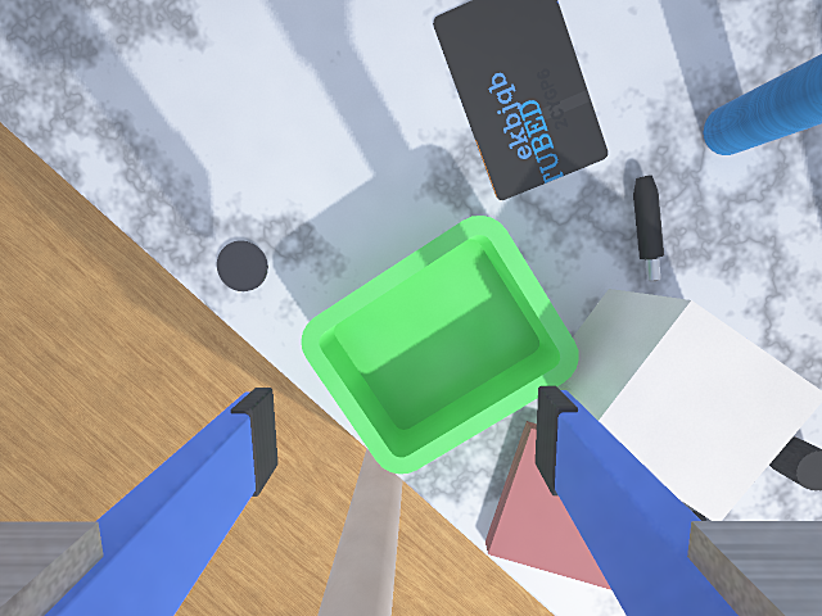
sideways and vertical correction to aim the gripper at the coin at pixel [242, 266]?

left: 3.2 in and up: 1.8 in

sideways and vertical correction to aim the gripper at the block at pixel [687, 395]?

right: 3.8 in and up: 0.2 in

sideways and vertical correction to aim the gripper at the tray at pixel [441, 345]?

right: 0.6 in and up: 0.3 in

